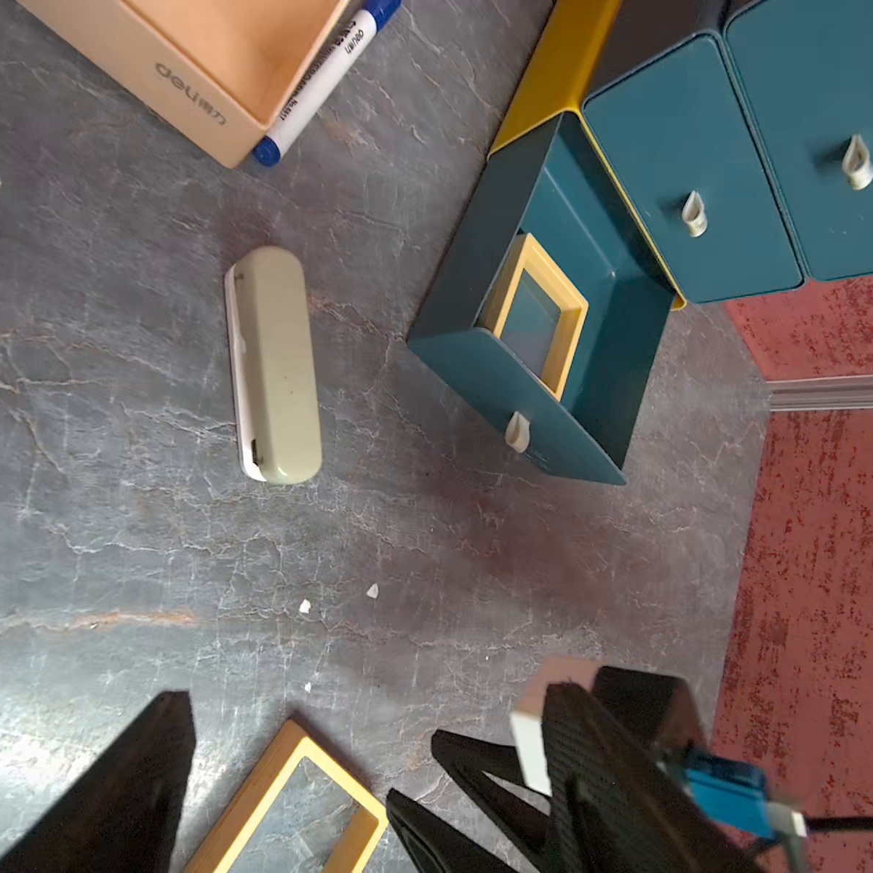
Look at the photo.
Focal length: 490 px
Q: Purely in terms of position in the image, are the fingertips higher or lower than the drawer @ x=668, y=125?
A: lower
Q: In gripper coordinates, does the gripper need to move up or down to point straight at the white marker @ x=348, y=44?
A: up
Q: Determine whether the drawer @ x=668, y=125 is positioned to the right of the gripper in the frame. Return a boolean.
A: true
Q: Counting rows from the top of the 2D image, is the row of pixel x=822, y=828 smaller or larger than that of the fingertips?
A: larger
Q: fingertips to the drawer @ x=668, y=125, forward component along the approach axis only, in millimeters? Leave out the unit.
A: 269
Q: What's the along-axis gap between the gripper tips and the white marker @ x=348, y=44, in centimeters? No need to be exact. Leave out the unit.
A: 28
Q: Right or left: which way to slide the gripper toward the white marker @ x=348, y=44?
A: left
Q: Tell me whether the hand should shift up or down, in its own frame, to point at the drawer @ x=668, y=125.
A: up
